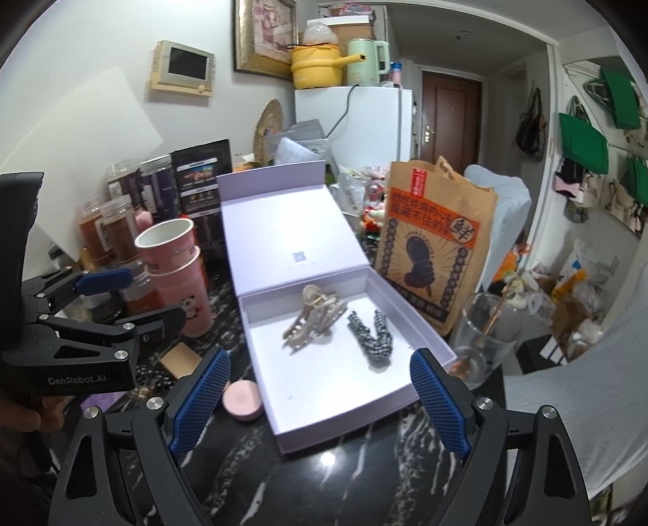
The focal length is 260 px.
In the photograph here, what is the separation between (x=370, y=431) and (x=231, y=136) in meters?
0.905

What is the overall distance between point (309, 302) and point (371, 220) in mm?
338

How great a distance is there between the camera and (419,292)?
0.365 m

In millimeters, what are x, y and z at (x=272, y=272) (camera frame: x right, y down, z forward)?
(-81, 15, 392)

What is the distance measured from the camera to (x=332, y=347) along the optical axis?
34.8 centimetres

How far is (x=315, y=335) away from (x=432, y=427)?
0.212 metres

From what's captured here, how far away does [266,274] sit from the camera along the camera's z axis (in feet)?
1.276

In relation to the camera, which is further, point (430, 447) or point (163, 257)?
point (163, 257)

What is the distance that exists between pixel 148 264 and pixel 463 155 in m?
4.030

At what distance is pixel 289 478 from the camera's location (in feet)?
0.628

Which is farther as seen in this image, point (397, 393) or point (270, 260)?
point (270, 260)

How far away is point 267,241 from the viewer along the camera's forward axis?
1.393ft

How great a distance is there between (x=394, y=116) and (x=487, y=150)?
9.230 ft

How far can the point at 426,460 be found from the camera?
0.653 ft

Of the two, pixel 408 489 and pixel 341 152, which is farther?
pixel 341 152

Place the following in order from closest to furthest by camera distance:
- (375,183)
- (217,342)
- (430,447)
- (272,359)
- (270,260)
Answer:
1. (430,447)
2. (272,359)
3. (217,342)
4. (270,260)
5. (375,183)

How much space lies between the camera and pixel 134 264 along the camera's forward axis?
341 millimetres

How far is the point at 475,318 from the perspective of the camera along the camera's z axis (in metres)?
0.288

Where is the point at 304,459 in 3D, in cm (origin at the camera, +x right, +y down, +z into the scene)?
(-2.0, 20.9, 21.1)

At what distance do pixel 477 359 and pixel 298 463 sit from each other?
228 millimetres

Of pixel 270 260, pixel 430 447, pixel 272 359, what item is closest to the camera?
pixel 430 447

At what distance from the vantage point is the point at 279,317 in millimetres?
402

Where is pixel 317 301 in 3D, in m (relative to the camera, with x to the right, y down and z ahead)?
(-0.010, 0.055, 0.362)
